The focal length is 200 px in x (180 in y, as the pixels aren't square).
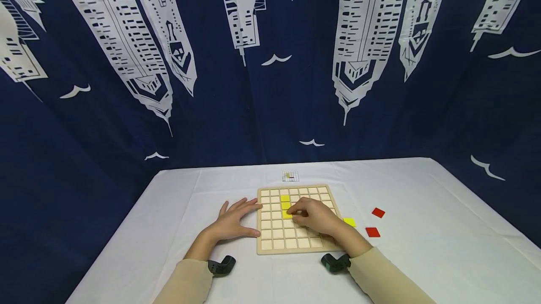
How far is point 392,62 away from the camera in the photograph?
0.49 m

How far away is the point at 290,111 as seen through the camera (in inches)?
24.19

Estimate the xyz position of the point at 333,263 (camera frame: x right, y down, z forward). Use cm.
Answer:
(14.1, 25.6, 41.5)

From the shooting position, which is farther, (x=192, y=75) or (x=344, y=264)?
(x=192, y=75)

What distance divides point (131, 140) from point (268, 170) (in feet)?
1.48

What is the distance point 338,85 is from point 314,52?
115mm

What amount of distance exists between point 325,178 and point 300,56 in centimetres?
41.2

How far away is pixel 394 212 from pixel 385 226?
0.06 meters

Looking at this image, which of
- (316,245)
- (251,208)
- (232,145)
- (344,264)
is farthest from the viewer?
(232,145)

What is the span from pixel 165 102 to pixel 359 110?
0.57 meters

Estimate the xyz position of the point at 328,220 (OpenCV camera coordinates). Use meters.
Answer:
(0.137, 0.164, 0.439)

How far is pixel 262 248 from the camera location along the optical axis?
1.554ft

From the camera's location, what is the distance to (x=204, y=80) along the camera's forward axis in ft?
1.71

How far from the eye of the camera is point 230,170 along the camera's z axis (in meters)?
0.74

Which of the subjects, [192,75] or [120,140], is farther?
[120,140]

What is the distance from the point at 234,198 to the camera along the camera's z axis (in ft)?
2.01

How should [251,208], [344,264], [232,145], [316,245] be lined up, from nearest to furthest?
[344,264], [316,245], [251,208], [232,145]

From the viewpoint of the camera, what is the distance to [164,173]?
0.74 m

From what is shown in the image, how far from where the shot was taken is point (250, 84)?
1.799ft

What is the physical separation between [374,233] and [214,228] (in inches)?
15.11

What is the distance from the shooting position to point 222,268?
415 mm

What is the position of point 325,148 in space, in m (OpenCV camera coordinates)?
(0.212, -0.017, 0.702)

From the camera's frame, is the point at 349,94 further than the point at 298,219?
Yes
